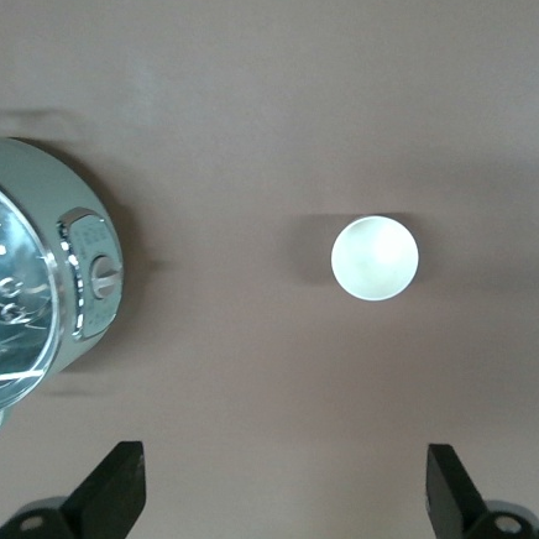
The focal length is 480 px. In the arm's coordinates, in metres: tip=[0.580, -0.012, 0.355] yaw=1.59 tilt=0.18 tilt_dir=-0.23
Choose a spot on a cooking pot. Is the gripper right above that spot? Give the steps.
Cooking pot: at (19, 255)
Where the gripper would land: (320, 258)
Gap right in the image ≈ -0.288 m
Gap up in the image ≈ 0.022 m
Image right, in the arm's axes = (cos(yaw), sin(yaw)) = (cos(1.59), sin(1.59)) = (-0.019, 1.000)
Image up, in the arm's axes = (-sin(yaw), cos(yaw)) = (-1.000, -0.019)
Move = gap right × image right + gap up × image up = -0.288 × (-0.019, 1.000) + 0.022 × (-1.000, -0.019) = (-0.017, -0.288) m
Target = tip + move = (0.580, -0.012) + (-0.017, -0.288) = (0.563, -0.300) m
Distance to move = √((-0.017)² + (-0.288)²) = 0.289 m
Lined up (within 0.02 m)? 0.289 ≥ 0.02, so no
